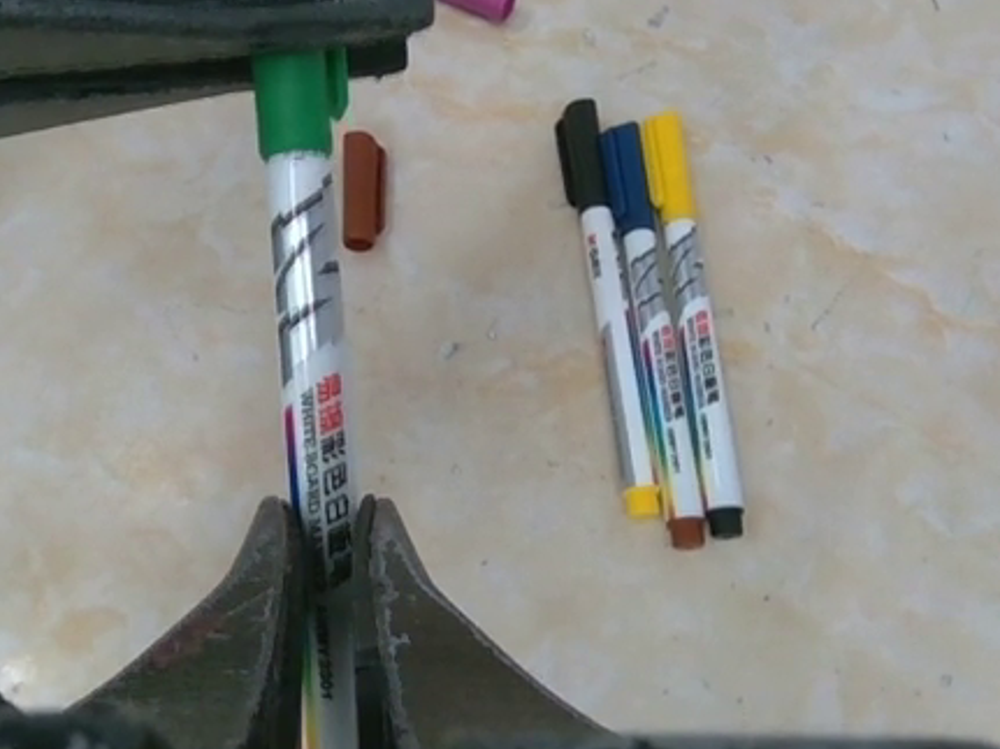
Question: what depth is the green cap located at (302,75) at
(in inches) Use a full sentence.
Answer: The camera sees the green cap located at (302,75) at a depth of 5 in.

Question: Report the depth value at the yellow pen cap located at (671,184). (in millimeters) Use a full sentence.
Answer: The yellow pen cap located at (671,184) appears at a camera distance of 317 mm.

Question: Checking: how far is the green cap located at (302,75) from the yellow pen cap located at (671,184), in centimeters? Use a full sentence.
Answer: The 3D distance between the green cap located at (302,75) and the yellow pen cap located at (671,184) comes to 21 cm.

